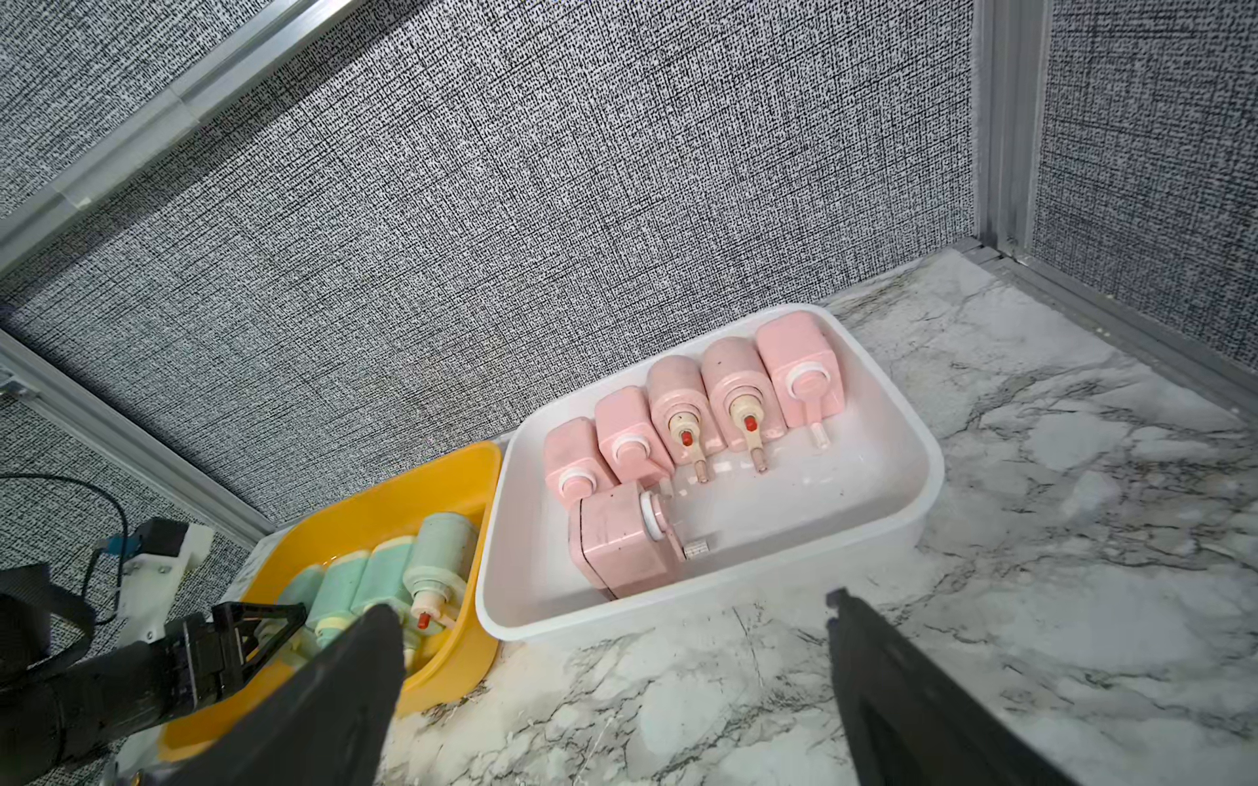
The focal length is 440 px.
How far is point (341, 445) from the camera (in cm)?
72.4
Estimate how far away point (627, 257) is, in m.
0.553
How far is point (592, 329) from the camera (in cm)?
60.5
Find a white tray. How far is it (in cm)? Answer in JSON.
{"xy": [797, 525], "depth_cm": 35.6}
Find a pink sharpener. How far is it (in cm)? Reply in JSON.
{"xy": [797, 353], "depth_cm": 37.5}
